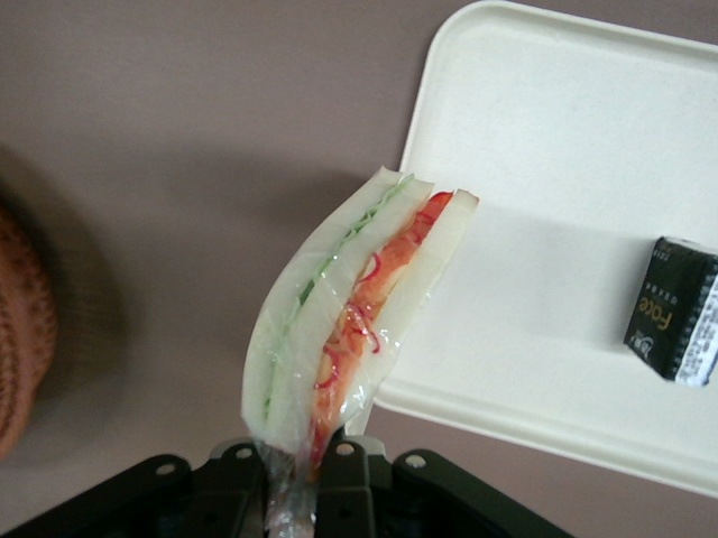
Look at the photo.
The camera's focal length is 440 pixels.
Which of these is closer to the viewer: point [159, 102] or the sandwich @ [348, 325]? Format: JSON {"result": "sandwich @ [348, 325]"}
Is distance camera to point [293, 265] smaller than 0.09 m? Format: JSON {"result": false}
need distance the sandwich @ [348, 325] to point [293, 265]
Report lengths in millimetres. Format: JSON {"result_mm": 30}
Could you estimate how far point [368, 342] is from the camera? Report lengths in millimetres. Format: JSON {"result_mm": 140}
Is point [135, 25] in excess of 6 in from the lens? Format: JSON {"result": true}
